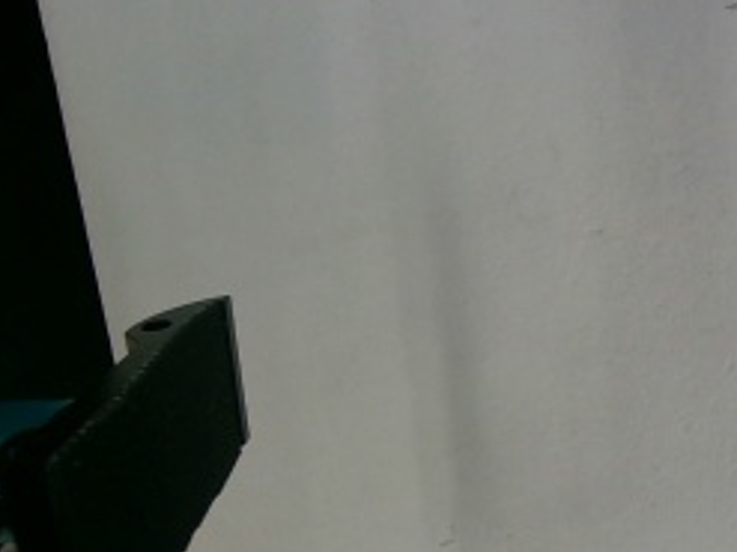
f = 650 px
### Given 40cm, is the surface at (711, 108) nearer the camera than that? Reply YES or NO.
YES

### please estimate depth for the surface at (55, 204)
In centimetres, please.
Its depth is about 24.1cm.

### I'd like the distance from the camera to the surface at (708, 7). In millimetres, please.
It's about 202mm away.

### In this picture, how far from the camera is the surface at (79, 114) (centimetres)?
Somewhere near 22.8cm.

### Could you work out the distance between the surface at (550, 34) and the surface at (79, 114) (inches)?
6.2in or so.

